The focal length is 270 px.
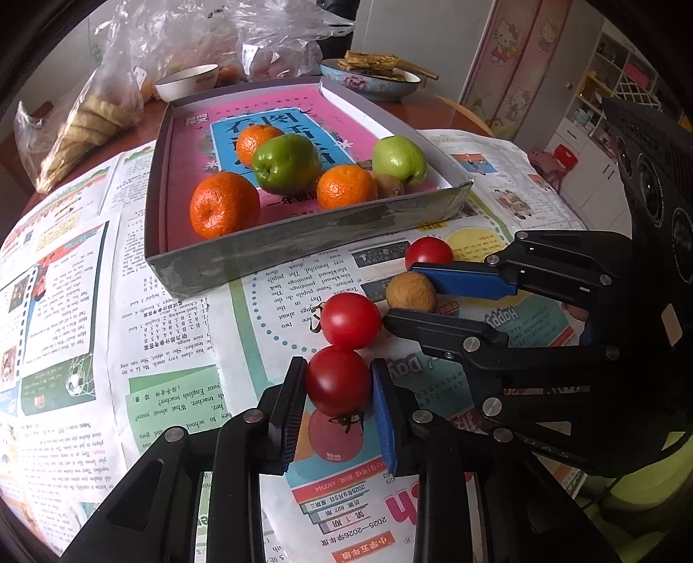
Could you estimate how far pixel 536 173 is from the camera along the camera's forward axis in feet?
1.10

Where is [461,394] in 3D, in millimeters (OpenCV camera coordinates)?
(67, 55, 132)

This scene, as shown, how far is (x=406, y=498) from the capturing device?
0.10 meters

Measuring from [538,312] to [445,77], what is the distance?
1.61m

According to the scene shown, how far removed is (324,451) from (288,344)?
0.190 ft

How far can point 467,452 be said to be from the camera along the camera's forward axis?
0.210 feet

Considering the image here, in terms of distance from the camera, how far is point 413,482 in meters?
0.10

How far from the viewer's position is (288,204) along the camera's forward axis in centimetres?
17.8

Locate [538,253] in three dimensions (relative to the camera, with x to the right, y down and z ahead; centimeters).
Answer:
(10.7, -2.4, 11.5)

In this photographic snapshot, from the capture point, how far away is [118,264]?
14.5 centimetres

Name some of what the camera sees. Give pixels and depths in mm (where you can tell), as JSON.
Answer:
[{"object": "grey tray", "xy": [303, 236], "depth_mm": 145}, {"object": "red tomato", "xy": [338, 381], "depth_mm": 104}, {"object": "kiwi", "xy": [389, 185], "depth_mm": 171}, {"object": "white bowl", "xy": [187, 81]}]

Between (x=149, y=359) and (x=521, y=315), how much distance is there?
0.25m

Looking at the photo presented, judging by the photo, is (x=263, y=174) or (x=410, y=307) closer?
(x=410, y=307)

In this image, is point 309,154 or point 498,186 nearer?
point 309,154

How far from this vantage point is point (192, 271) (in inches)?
4.95

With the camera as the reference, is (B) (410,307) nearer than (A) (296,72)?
Yes

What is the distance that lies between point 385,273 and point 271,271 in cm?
7.1

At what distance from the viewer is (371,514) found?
9.4 cm
